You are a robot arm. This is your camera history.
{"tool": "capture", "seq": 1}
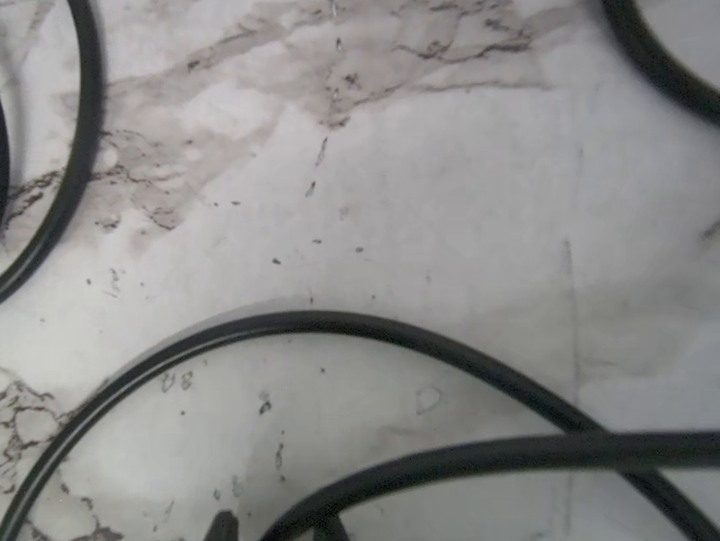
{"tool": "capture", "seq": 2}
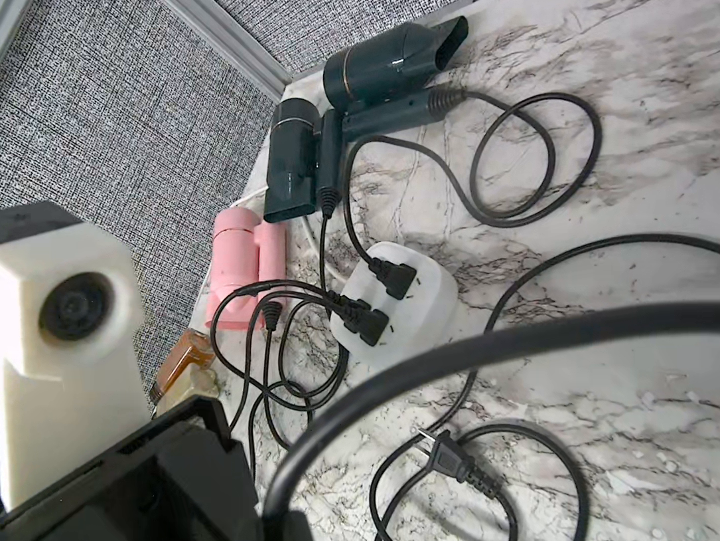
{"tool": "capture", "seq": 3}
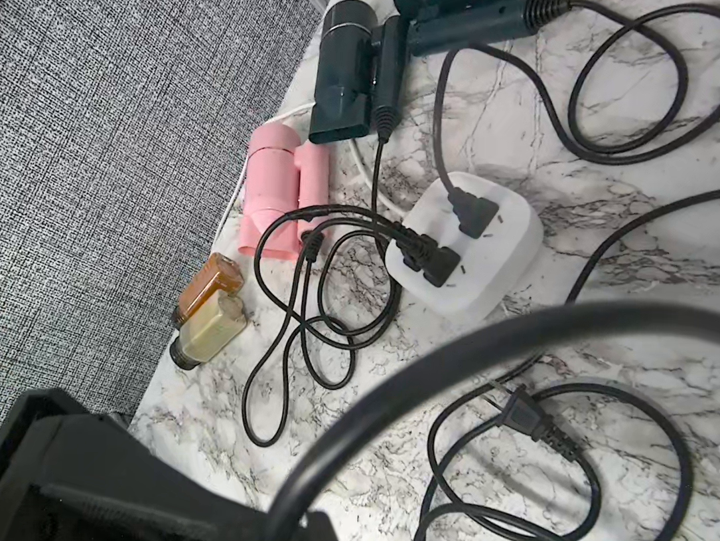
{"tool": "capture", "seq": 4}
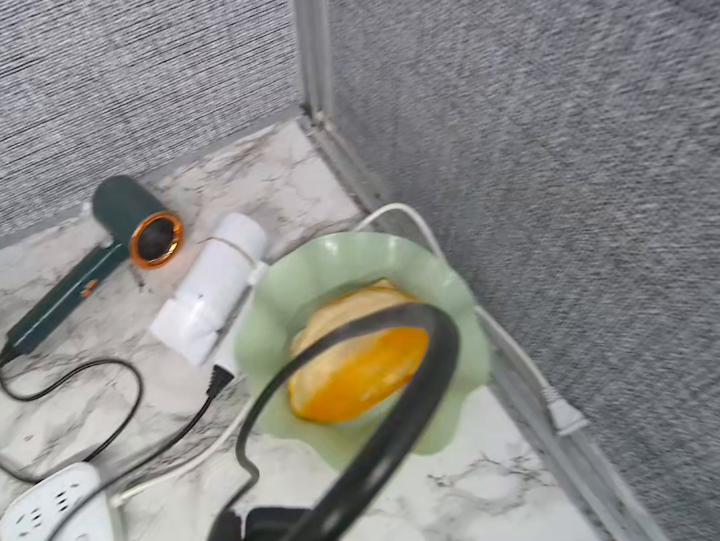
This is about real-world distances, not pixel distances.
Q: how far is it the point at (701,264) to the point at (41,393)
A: 59.6 cm
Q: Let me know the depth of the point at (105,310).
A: 50.8 cm
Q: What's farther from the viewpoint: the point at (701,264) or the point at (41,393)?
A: the point at (41,393)
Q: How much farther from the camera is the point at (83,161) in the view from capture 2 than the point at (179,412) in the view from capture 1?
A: 52.9 cm
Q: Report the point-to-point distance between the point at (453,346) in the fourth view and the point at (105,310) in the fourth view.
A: 54.0 cm
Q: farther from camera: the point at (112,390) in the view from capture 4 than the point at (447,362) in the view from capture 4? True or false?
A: true
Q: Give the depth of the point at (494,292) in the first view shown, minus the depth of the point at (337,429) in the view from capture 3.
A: 2.6 cm
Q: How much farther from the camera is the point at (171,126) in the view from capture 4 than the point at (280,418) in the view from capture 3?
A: 12.9 cm
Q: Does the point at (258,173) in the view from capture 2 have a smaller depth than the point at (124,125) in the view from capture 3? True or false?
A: false
